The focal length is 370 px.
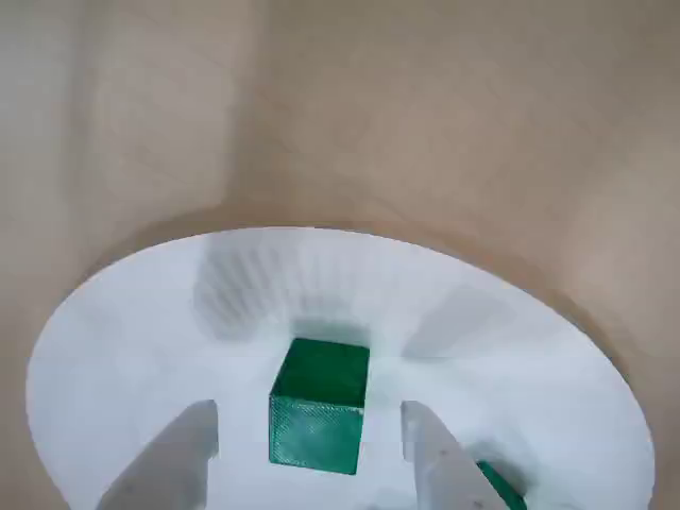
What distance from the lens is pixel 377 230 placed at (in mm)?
95

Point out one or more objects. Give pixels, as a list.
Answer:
- plate (129,319)

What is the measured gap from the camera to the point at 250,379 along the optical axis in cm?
12.4

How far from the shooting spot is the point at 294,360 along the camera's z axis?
0.10m

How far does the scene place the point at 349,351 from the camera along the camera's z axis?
108mm

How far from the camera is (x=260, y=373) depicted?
122 millimetres
